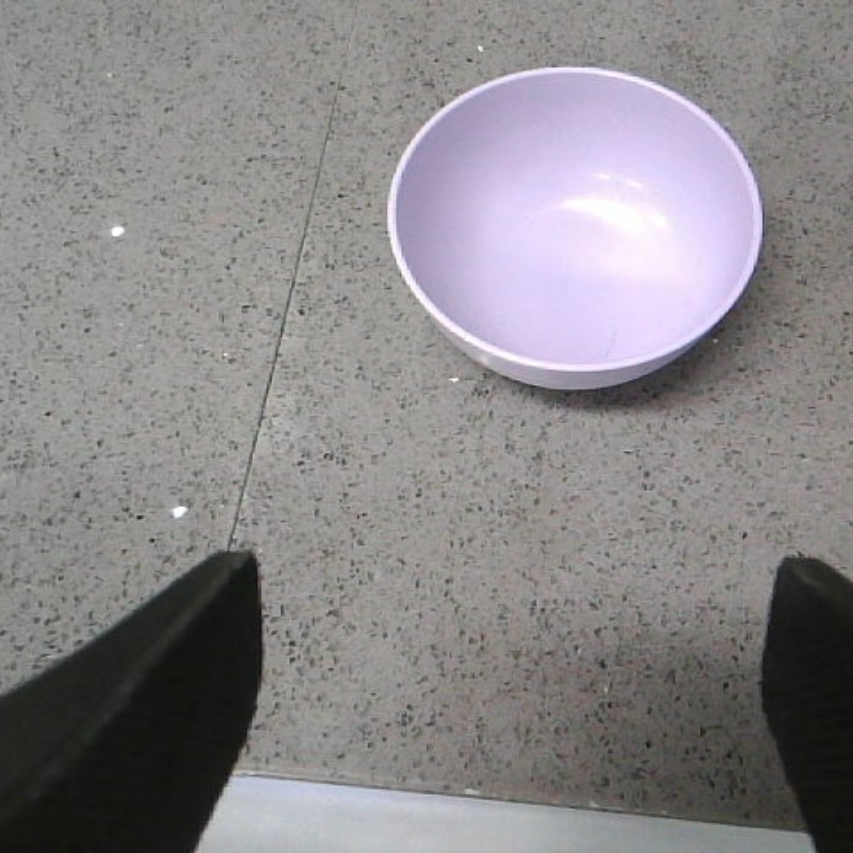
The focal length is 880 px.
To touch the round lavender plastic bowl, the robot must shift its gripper 2.5 cm to the right, 1.1 cm up and 26.5 cm forward.
